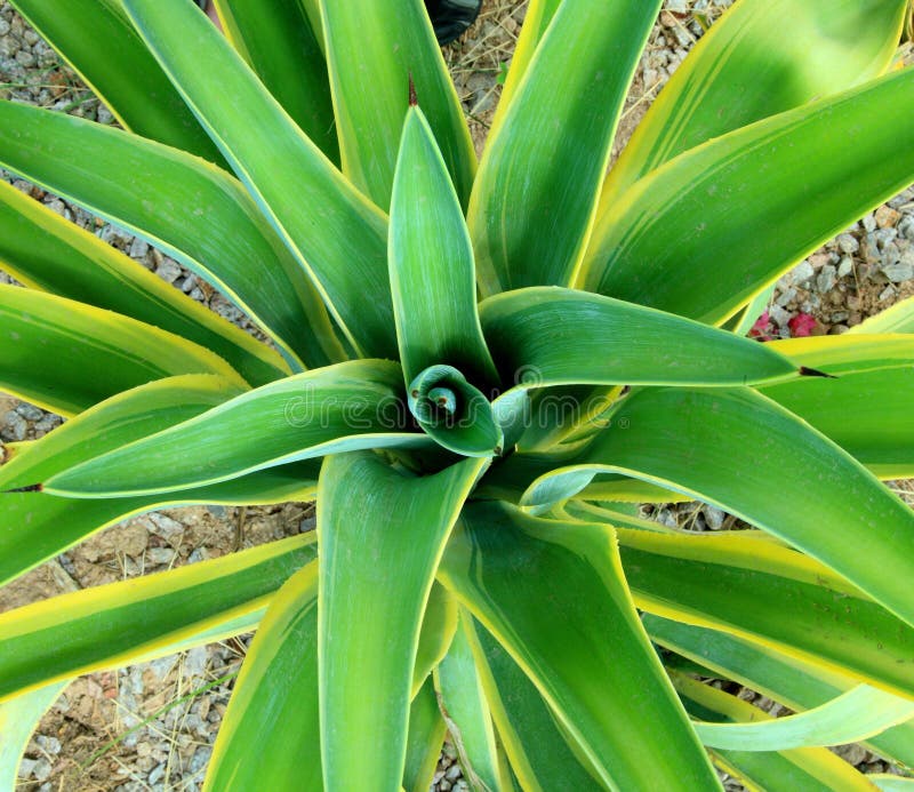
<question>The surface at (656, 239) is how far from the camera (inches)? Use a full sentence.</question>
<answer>Measured from the camera, the surface at (656, 239) is 38.0 inches away.</answer>
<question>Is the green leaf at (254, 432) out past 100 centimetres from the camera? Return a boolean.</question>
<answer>False</answer>
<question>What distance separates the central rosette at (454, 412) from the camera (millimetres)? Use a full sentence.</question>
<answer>In this image, the depth of the central rosette at (454, 412) is roughly 878 millimetres.</answer>
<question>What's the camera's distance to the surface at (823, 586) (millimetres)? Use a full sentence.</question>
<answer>From the lens, the surface at (823, 586) is about 959 millimetres away.</answer>
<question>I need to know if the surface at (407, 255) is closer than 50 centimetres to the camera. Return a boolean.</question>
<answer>False</answer>
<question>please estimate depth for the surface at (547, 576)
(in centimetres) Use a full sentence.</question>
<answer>The surface at (547, 576) is at a depth of 89.6 centimetres.</answer>
